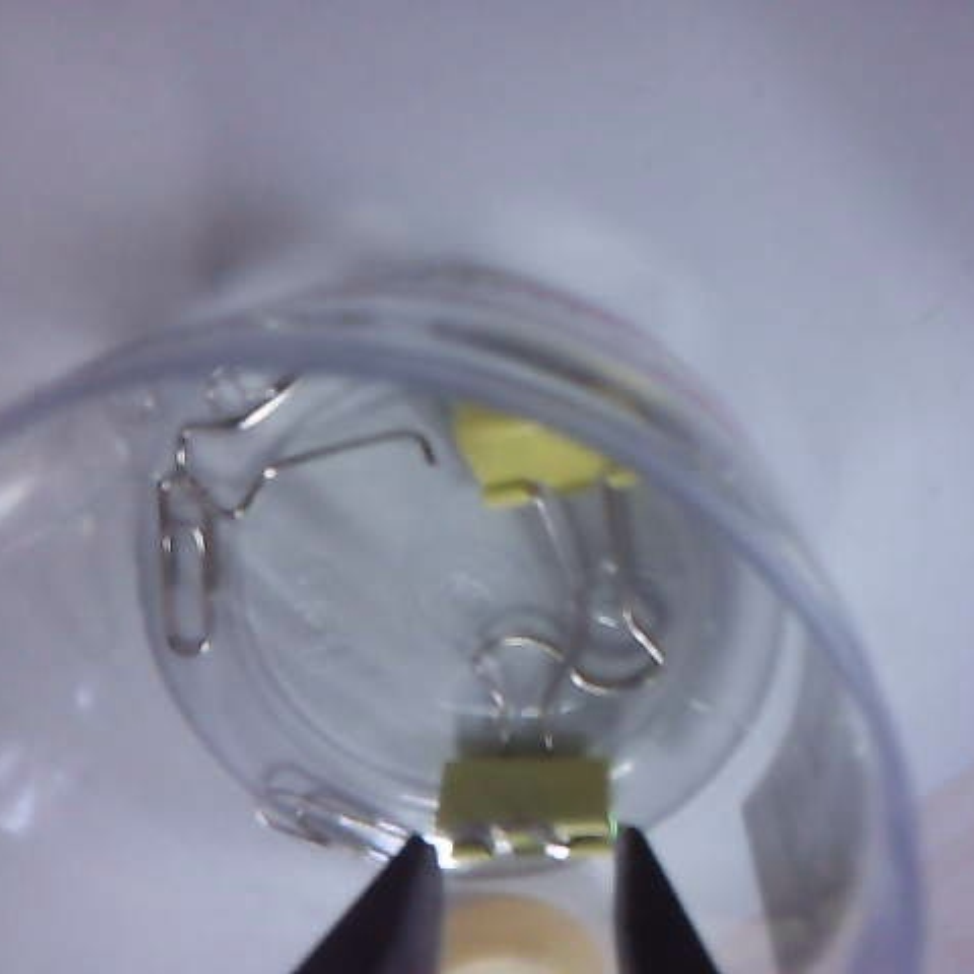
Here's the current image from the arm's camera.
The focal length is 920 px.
Operator: Measured only along the gripper's pointing direction, how far away from the fingertips is the yellow clip located at (526, 806)? A rough figure will do.
Robot: 4 cm
